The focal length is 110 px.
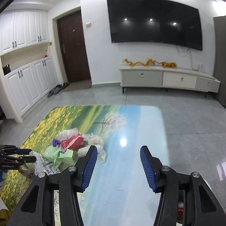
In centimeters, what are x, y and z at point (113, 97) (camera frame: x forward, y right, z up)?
(161.2, 1.1, 23.0)

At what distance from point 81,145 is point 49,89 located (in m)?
2.450

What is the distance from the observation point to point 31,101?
5.498ft

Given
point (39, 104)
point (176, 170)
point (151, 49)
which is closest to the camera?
point (176, 170)

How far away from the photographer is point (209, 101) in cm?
129.3

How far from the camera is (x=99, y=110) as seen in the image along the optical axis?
0.476 meters

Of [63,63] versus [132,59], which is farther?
[63,63]

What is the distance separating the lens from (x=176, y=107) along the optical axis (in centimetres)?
124.0

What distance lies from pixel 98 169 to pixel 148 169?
0.206 m

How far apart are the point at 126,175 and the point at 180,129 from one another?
3.110 feet

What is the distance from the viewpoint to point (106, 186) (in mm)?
207

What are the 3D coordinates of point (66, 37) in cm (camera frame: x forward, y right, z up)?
(199.3, -116.8, 189.0)

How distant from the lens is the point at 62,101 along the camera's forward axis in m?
1.766

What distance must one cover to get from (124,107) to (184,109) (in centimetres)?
114.7

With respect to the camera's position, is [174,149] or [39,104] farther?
[39,104]

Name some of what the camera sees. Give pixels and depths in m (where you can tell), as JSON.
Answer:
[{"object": "bare blue tabletop", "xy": [129, 174], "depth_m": 0.226}, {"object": "brown door", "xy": [73, 47], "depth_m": 2.130}, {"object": "wall TV", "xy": [155, 24]}, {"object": "low TV cabinet", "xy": [169, 78], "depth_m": 1.400}]

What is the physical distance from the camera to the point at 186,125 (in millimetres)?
954

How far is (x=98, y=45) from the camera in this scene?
1.550m
